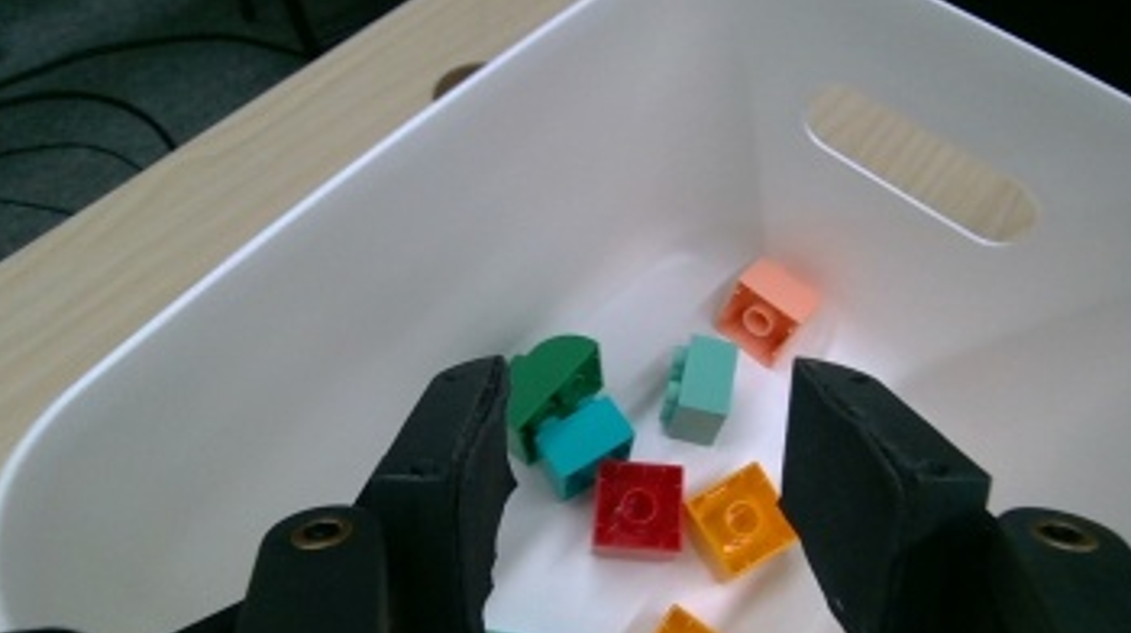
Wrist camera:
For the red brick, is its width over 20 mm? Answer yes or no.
yes
